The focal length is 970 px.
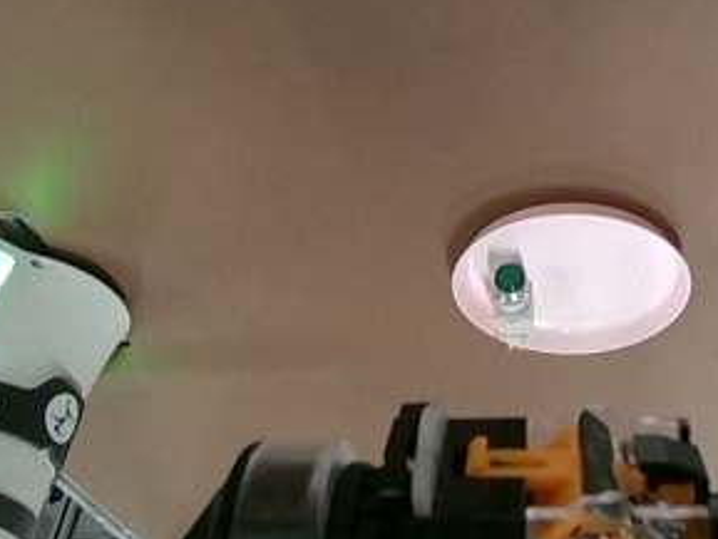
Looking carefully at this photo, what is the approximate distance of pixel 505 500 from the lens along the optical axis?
125 mm

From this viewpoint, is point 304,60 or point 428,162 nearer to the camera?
point 304,60

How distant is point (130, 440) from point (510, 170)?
1.871 ft

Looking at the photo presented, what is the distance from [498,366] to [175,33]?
412 mm

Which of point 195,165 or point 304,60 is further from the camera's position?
point 195,165

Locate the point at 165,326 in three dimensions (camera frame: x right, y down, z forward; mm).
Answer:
(-160, 47, 866)

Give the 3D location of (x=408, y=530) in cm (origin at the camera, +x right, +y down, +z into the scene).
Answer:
(0.7, 3.3, 12.5)

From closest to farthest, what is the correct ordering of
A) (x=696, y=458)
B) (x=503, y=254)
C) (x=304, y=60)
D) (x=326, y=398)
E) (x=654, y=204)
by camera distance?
(x=696, y=458), (x=304, y=60), (x=654, y=204), (x=503, y=254), (x=326, y=398)

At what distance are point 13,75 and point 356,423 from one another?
1.546 ft

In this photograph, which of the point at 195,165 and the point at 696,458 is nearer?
the point at 696,458

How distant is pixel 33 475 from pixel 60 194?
0.647ft

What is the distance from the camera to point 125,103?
65.1 cm

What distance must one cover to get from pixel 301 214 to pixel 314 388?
0.251 metres

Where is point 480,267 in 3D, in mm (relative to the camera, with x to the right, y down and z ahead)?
(93, -2, 725)

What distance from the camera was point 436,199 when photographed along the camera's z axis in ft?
2.244

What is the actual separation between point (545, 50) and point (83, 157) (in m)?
0.333

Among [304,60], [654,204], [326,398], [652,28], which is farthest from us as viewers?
[326,398]

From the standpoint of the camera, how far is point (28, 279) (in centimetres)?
77.6

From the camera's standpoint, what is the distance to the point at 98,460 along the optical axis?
3.589ft

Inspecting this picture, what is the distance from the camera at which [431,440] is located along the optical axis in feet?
0.456

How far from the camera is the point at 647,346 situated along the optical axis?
795mm

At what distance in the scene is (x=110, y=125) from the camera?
2.202ft

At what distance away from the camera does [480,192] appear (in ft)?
2.197
